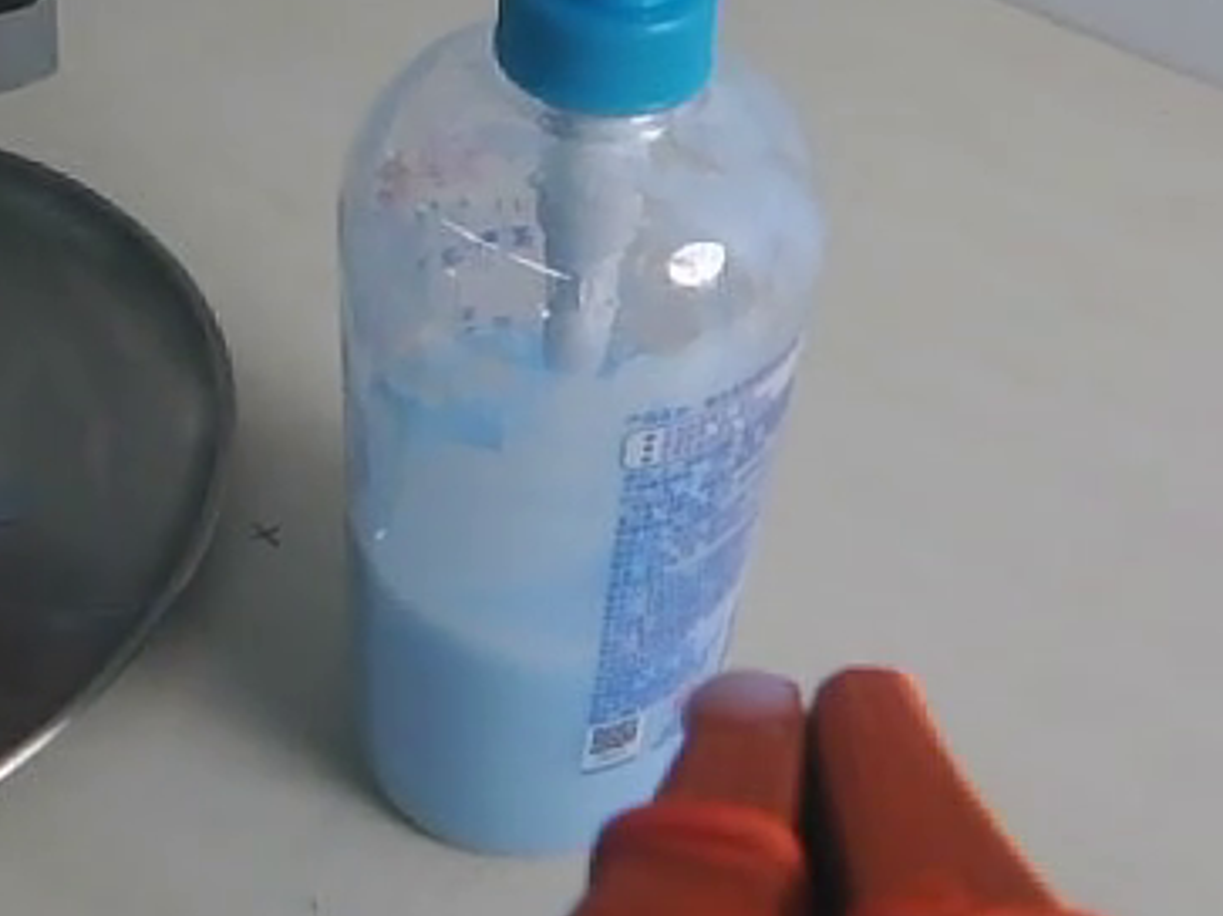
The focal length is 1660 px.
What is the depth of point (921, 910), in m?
0.085
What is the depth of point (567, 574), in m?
0.299
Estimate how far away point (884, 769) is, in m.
0.100
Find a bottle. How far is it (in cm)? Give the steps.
Pixel: (577, 193)
Endpoints: (341, 223), (820, 223)
Apparent size = 820 - 341 = 479 px
Physical size ~ 8.2 cm
Distance from the camera = focal length * physical size / apparent size = 1660 * 8.2 / 479 = 28.4 cm
